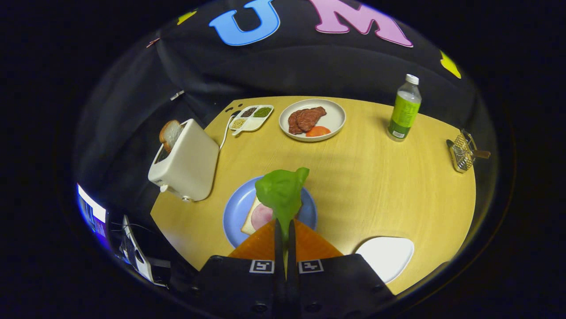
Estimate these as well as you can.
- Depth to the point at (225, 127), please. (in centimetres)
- Around 53.0 cm.
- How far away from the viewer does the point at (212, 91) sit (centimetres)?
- Around 66.8 cm.
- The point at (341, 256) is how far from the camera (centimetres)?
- Around 6.5 cm.
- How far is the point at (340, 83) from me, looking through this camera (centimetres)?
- Around 44.0 cm.
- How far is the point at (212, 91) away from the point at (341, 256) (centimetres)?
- Around 94.3 cm.
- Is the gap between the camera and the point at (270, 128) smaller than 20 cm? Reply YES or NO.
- NO.
